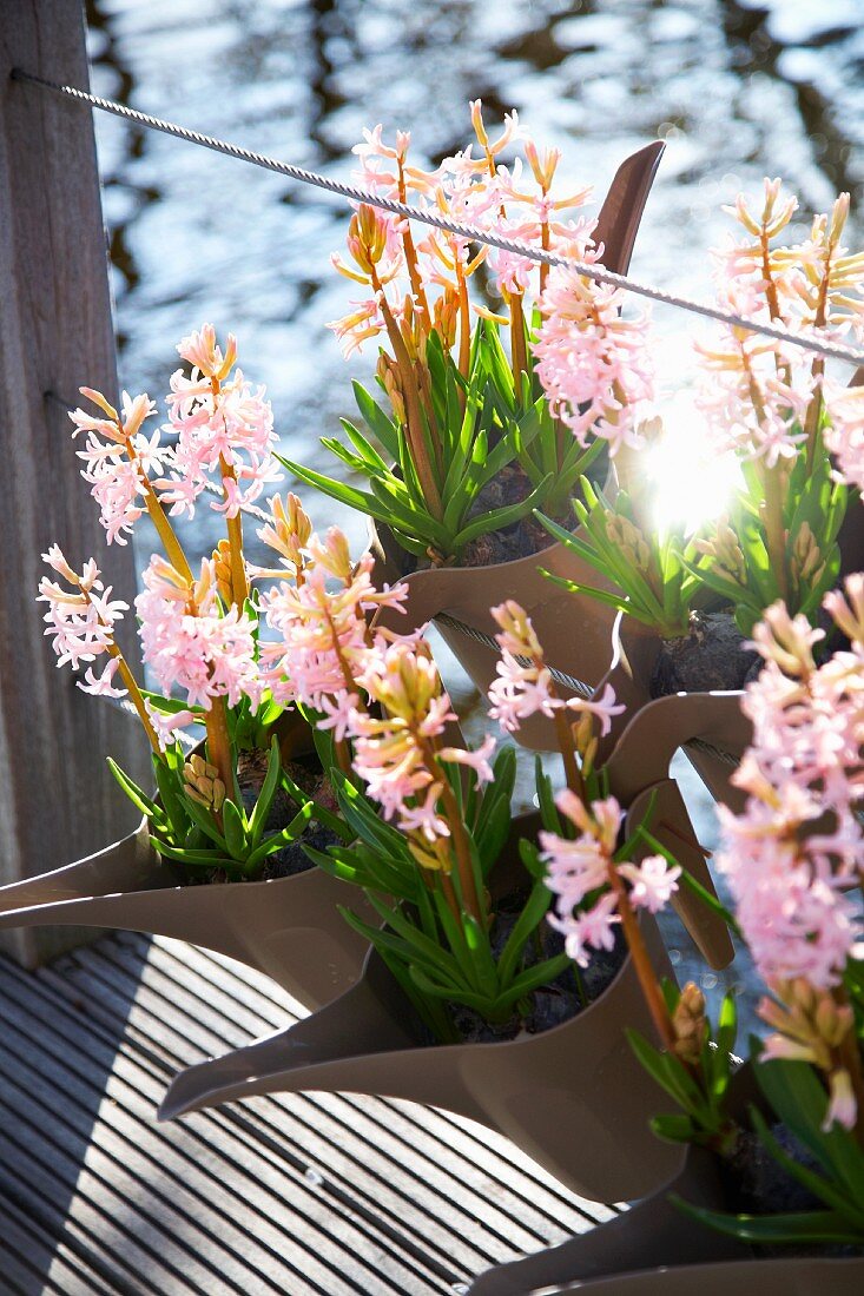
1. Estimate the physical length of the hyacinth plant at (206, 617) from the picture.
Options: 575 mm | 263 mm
263 mm
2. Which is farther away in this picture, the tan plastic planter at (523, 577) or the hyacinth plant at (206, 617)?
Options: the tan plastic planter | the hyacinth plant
the tan plastic planter
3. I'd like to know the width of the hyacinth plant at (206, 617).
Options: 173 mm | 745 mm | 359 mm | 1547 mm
173 mm
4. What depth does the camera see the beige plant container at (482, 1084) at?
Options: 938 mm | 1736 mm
938 mm
